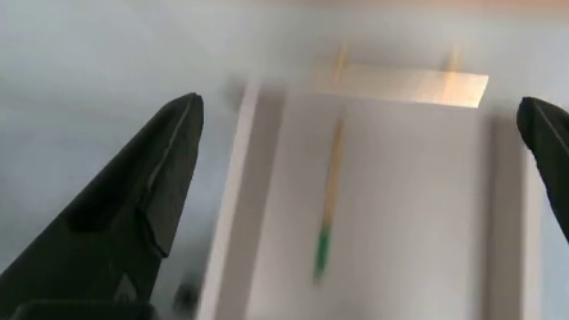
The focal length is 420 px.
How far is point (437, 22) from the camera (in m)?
0.237
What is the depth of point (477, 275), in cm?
56.0
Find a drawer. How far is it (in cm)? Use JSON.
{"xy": [429, 278], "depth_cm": 56.7}
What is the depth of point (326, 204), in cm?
60.9
